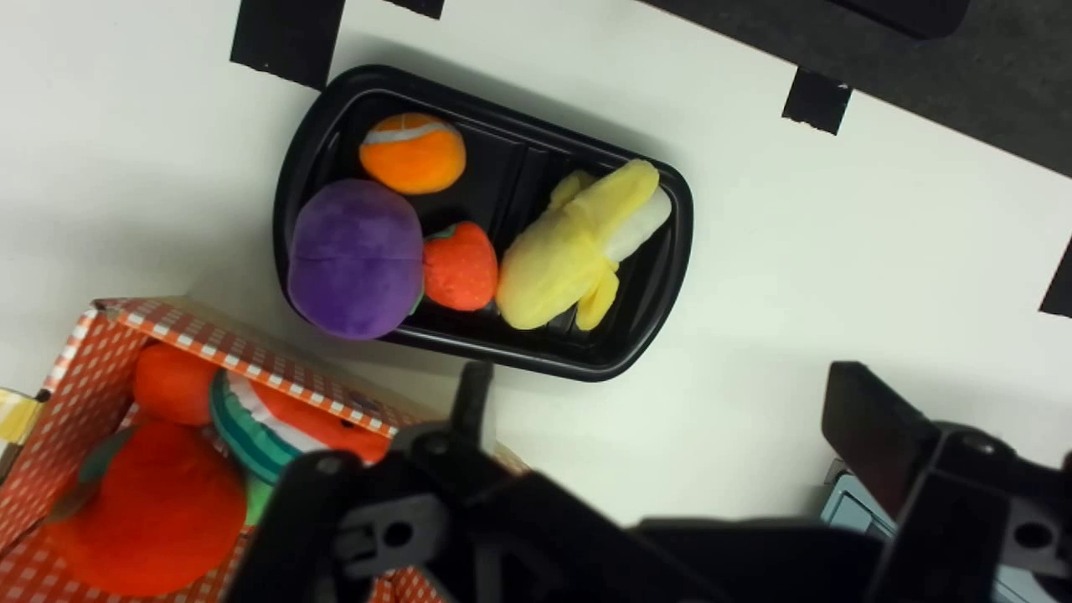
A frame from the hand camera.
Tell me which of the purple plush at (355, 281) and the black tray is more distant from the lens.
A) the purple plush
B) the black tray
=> B) the black tray
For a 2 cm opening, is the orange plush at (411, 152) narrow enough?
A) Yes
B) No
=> B) No
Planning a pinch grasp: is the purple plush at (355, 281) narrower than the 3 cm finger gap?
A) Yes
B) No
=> B) No
